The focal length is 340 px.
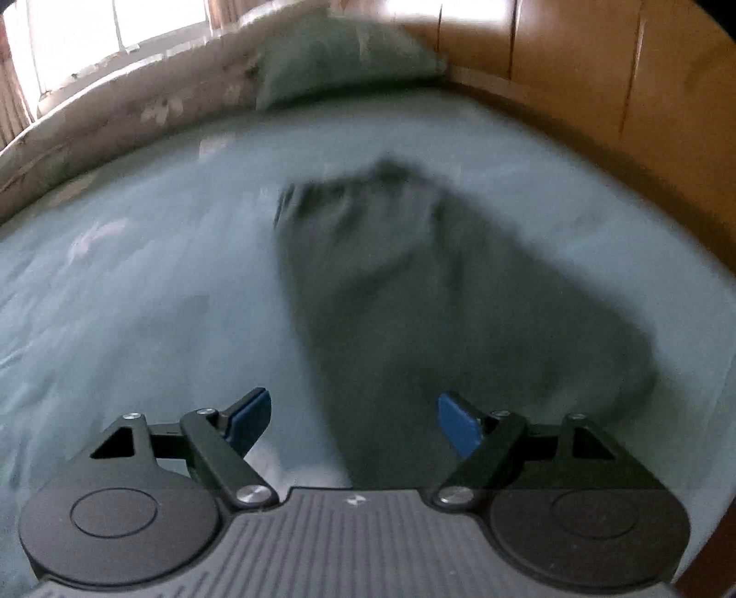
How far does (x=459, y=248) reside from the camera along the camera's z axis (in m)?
0.222

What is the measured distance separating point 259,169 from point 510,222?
0.312 metres

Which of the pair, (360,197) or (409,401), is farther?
(360,197)

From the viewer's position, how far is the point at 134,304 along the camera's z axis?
24.9 cm

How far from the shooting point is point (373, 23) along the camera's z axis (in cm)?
61.3

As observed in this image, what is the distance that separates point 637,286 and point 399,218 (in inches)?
8.40

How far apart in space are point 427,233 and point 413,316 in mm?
72

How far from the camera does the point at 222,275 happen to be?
0.262 meters

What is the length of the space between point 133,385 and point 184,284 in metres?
0.098

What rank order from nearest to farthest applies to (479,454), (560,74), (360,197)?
(479,454), (360,197), (560,74)

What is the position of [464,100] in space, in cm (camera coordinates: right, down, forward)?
(22.8, -46.4, 60.3)

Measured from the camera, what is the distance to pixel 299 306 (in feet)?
0.699

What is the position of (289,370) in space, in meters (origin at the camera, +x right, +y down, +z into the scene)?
(-0.041, 0.031, 0.196)

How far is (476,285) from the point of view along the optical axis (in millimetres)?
202

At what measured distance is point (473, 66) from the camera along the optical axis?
550 mm

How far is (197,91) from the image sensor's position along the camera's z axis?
63.6 centimetres

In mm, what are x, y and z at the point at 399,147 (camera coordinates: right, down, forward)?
(55, -229, 421)

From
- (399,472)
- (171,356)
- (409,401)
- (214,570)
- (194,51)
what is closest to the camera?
(214,570)

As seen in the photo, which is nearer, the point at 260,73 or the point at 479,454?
the point at 479,454

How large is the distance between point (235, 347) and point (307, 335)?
0.053 m

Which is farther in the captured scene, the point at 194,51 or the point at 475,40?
the point at 194,51

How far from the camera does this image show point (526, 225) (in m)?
0.279

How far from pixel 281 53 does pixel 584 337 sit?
80.2cm
